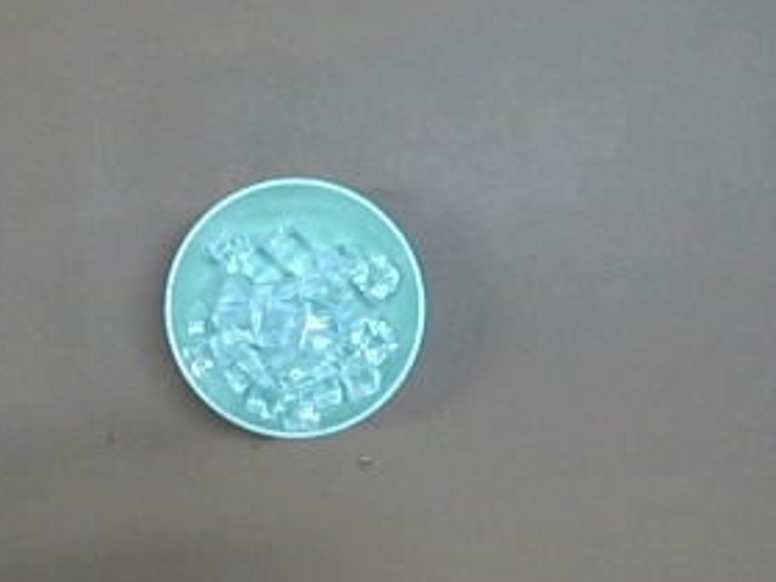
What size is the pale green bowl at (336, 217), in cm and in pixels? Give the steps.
True span ~ 13.7 cm
Opposite edges: (203, 400), (387, 216)
Apparent span = sqrt((387 - 203)**2 + (400 - 216)**2) = 260 px
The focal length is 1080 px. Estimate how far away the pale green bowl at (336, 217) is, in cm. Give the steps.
Distance = focal length * true span / apparent span = 1080 * 13.7 / 260 = 56.9 cm
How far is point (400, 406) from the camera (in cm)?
61.2
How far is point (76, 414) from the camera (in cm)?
60.8
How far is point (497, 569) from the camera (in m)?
0.620
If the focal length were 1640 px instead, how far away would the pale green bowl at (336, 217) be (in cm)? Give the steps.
Distance = focal length * true span / apparent span = 1640 * 13.7 / 260 = 86.4 cm
